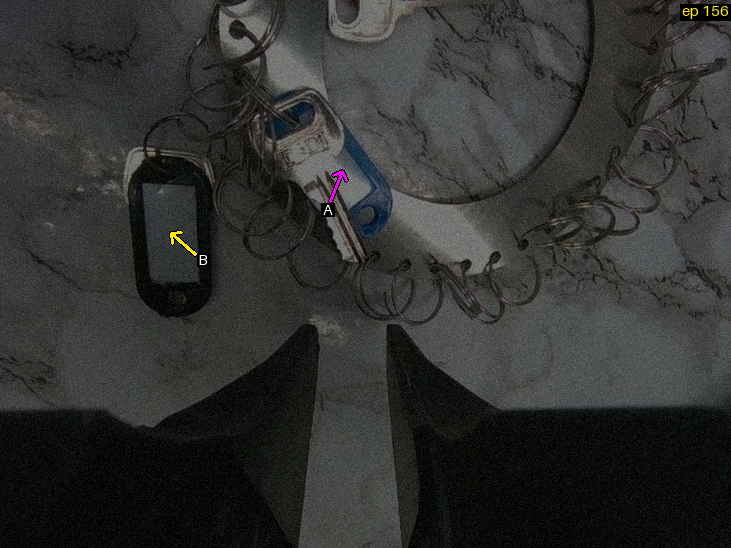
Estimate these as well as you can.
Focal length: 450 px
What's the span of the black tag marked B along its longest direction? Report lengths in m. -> roughly 0.050 metres
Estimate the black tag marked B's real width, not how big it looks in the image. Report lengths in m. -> roughly 0.022 metres
